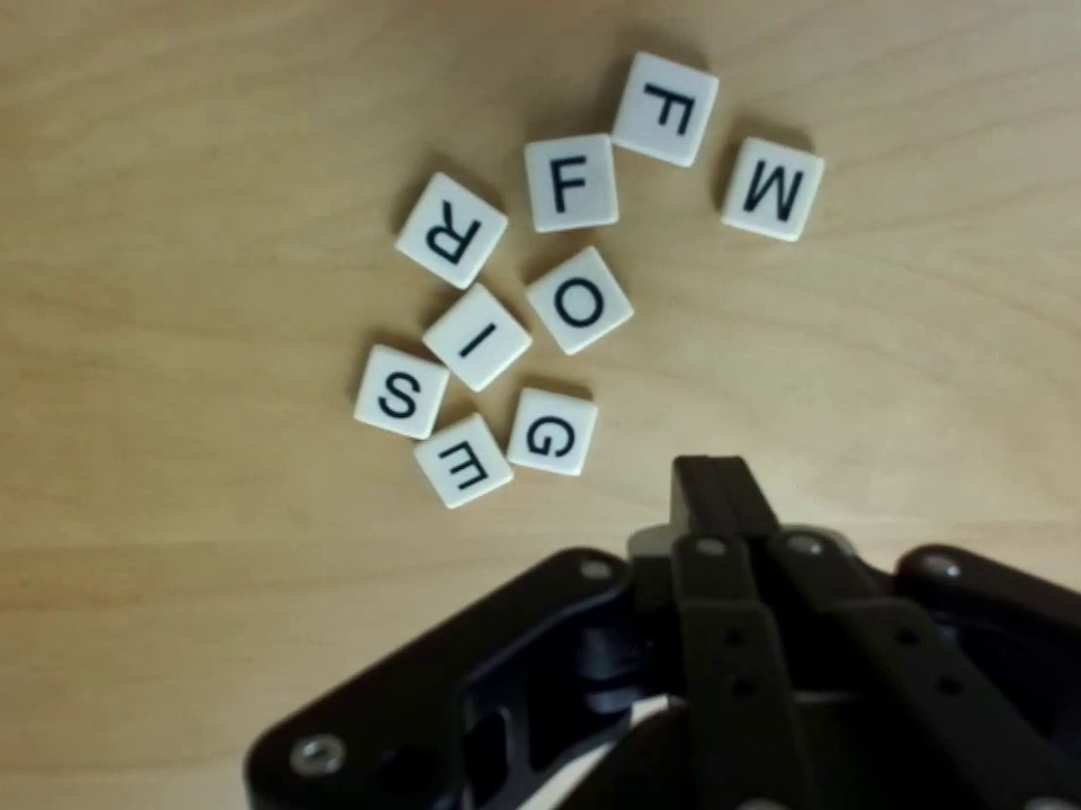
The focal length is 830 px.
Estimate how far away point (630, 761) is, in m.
0.088
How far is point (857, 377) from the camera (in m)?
0.202
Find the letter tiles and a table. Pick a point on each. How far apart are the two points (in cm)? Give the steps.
Letter tiles: at (580, 302), depth: about 18.8 cm
Table: at (66, 640), depth: about 21.4 cm
Offset in the image plane: about 15.7 cm
Depth offset = 21.4 - 18.8 = 2.6 cm
Total distance = sqrt(offset in the image plane^2 + depth offset^2) = sqrt(15.7^2 + 2.6^2) = 15.9 cm
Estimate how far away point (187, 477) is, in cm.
20.1
